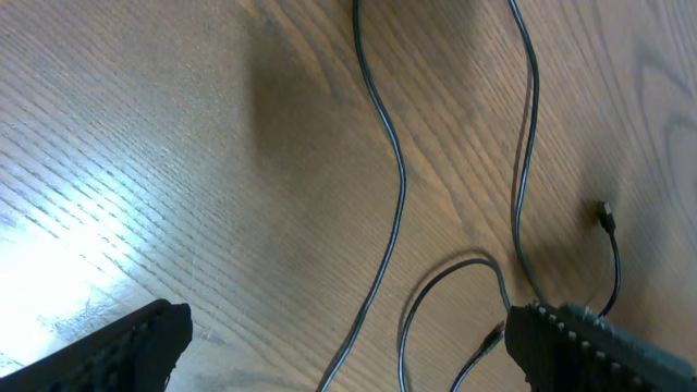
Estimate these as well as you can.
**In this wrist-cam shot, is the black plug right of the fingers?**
Yes

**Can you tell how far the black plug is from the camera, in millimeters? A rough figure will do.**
360 mm

